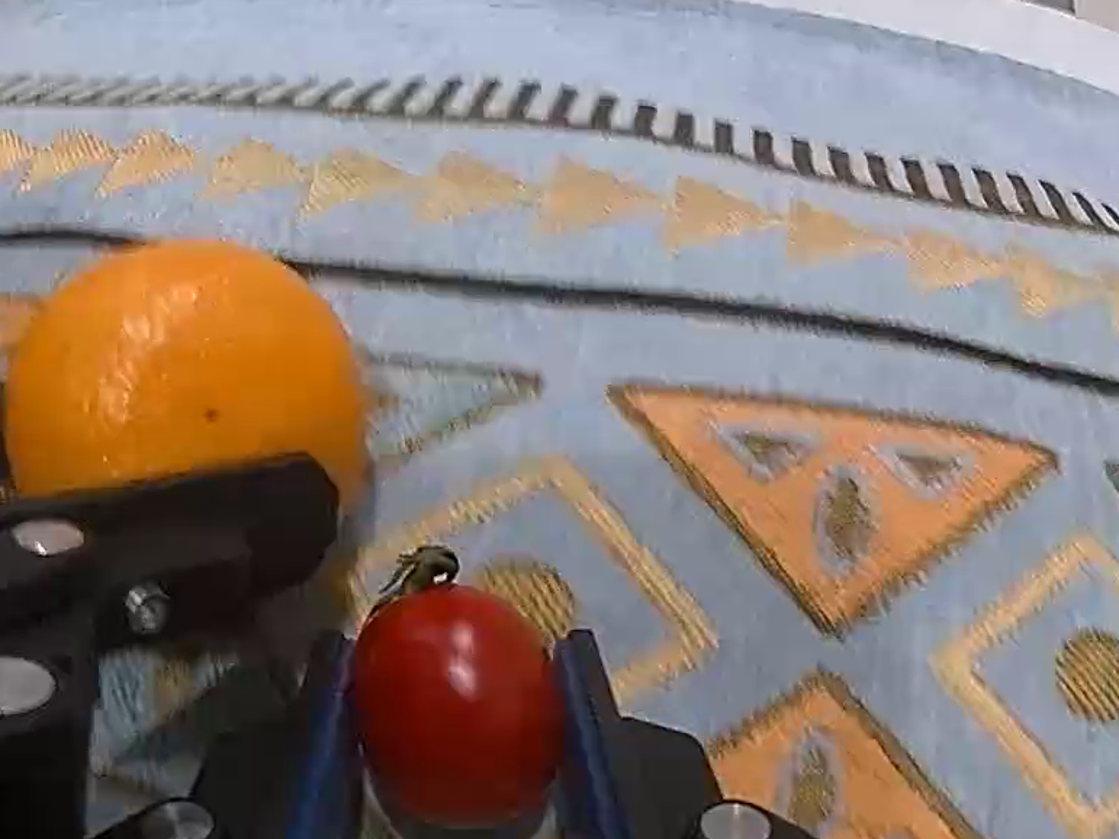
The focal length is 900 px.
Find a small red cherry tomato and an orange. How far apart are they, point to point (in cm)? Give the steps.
Small red cherry tomato: pixel (457, 714), depth ≈ 10.4 cm
Orange: pixel (182, 366), depth ≈ 11.6 cm
Difference in the image plane ≈ 5.6 cm
Depth difference = 11.6 - 10.4 = 1.2 cm
Straight-line distance = √(difference in the image plane² + depth difference²) = √(5.6² + 1.2²) = 5.7 cm
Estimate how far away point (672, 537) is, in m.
0.142
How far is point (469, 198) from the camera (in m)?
0.193
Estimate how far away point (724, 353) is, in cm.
16.1
